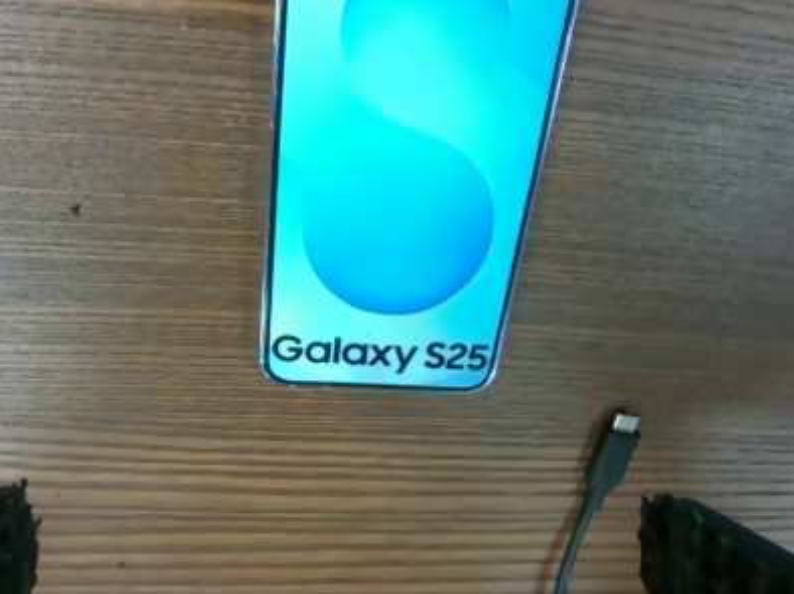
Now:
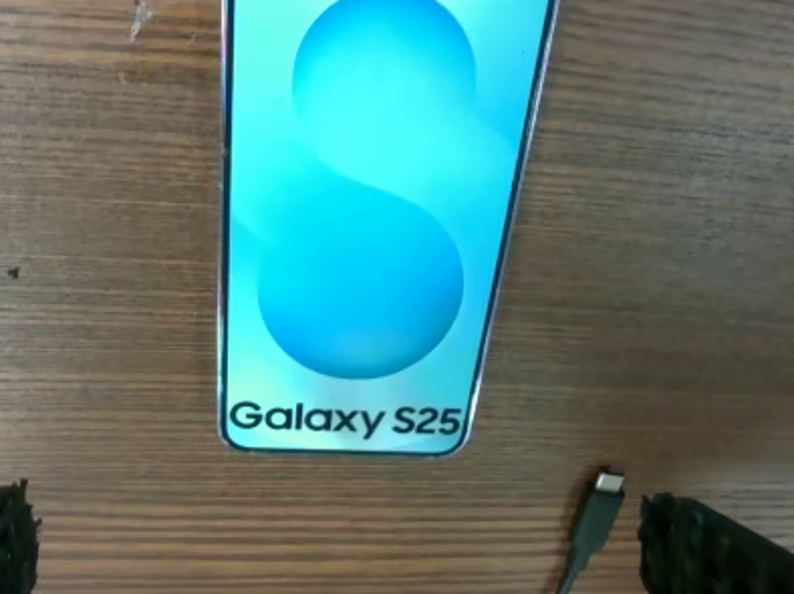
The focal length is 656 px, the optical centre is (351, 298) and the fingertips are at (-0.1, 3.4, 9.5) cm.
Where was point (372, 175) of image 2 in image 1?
[413, 118]
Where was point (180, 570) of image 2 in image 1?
[220, 503]
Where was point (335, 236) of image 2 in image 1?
[377, 176]
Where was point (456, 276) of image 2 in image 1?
[487, 216]
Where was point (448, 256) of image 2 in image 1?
[481, 197]
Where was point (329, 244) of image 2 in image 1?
[371, 184]
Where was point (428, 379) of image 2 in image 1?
[459, 315]
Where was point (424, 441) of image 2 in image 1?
[452, 377]
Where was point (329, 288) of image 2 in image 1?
[369, 227]
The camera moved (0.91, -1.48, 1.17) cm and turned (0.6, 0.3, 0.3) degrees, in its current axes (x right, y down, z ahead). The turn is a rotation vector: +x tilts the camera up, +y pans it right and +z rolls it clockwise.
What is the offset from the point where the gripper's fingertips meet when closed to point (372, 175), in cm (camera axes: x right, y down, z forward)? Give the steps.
In image 1: (413, 118)
Lens distortion: small
Corrected for the turn = (413, 118) rotated by (-0.6, -0.3, -0.3) degrees = (408, 125)
Disparity in y = 125 - 175 = -50 px
Pixels from centre = 125 - 298 = -173 px
Depth = (focal length * move down - pixels from centre * move ahead) / disparity = (656 * (-1.48) - (-173) * 1.17) / (-50) = (-970.88 - (-202.41)) / (-50) = -768.47 / (-50) = 15.4 cm
Right of the camera = (x - centre x) * depth / focal length = (372 - 351) * 15.4 / 656 = 0.5 cm
Down from the camera = (y - centre y) * depth / focal length = (175 - 298) * 15.4 / 656 = -2.9 cm
Offset = (right, down, depth) - fingertips = (0.5, -2.9, 15.4) - (-0.1, 3.4, 9.5) = (0.6, -6.3, 5.9) cm
Between the fingers? no
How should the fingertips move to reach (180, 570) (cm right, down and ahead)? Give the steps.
In image 1: (220, 503)
Lens distortion: small
Corrected for the turn = (220, 503) rotated by (-0.6, -0.3, -0.3) degrees = (217, 511)
Disparity in y = 511 - 570 = -59 px
Pixels from centre = 511 - 298 = 213 px
Depth = (focal length * move down - pixels from centre * move ahead) / disparity = (656 * (-1.48) - 213 * 1.17) / (-59) = (-970.88 - 249.21) / (-59) = -1220.09 / (-59) = 20.7 cm
Right of the camera ≈ -5.5 cm
Down from the camera ≈ 8.7 cm
Offset = (right, down, depth) - fingertips = (-5.5, 8.7, 20.7) - (-0.1, 3.4, 9.5) = (-5.4, 5.3, 11.2) cm
Between the fingers? no
